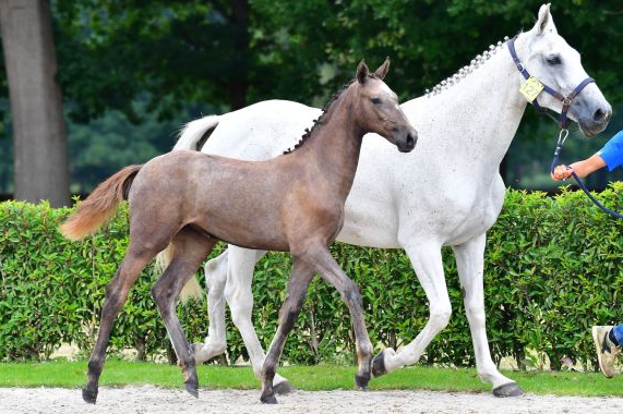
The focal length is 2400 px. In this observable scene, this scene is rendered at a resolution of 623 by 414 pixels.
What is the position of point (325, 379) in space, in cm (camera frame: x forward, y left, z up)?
(1723, -10, -124)

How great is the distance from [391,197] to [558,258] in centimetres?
239

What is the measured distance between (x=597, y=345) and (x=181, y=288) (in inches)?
112

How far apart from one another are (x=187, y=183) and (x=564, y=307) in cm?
429

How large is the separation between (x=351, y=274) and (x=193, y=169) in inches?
166

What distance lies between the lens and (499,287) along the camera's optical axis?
18.2 metres

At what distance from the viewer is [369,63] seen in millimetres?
34813

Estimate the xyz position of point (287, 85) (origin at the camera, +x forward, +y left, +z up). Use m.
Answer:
(40.00, 0.40, 2.02)

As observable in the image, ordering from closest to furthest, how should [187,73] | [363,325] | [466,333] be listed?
[363,325] < [466,333] < [187,73]

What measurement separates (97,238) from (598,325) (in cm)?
429

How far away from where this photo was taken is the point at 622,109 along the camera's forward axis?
7968 centimetres

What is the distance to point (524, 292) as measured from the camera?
1808 cm

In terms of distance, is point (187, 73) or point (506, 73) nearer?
point (506, 73)

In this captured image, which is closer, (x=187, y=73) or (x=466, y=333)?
(x=466, y=333)

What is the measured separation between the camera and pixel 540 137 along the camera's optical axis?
45.5 m

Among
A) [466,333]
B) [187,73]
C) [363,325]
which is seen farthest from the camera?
[187,73]

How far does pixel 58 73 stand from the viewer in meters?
37.9

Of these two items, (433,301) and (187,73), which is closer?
(433,301)

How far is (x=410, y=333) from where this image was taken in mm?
18577

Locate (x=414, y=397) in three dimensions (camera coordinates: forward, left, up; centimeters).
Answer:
(1574, -67, -125)

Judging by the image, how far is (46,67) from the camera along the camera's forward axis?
3641 cm

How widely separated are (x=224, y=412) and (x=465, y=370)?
4.00m

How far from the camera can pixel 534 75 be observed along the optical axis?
15171 millimetres
